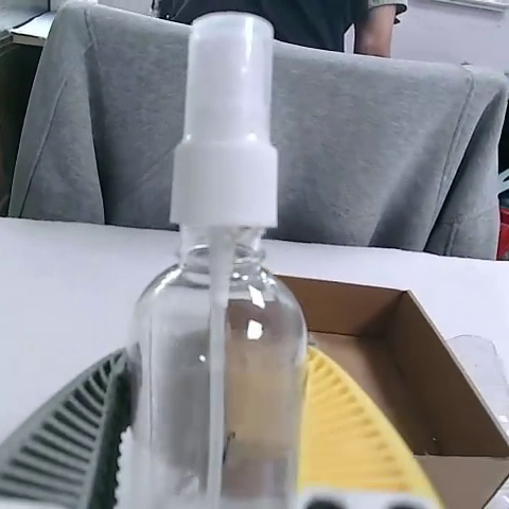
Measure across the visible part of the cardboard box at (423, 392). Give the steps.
Real size ≈ 16.9 cm
Opposite edges: (335, 282), (498, 487)
Apparent size = √((498 − 335)² + (487 − 282)²) = 262 px
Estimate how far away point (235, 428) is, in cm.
9.5
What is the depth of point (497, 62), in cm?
199.3
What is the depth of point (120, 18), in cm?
45.0
